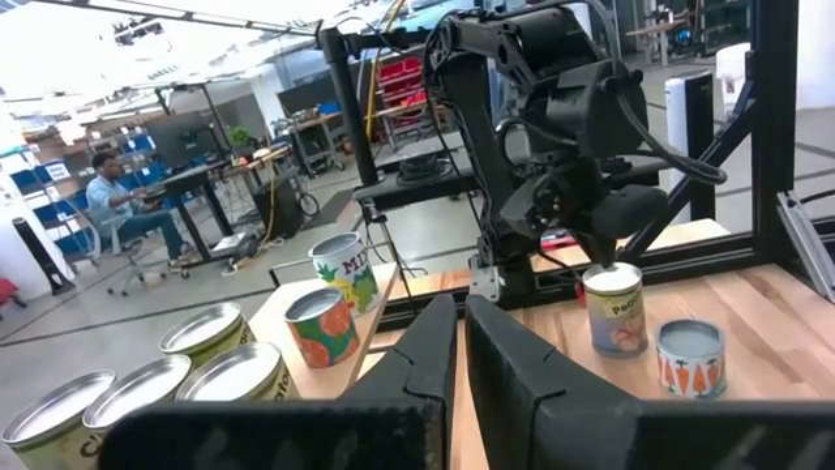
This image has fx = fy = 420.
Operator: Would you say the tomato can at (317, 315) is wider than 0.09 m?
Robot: no
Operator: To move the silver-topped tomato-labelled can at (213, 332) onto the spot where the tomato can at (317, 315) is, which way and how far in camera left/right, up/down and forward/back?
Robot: right: 0.070 m / up: 0.003 m / forward: 0.062 m
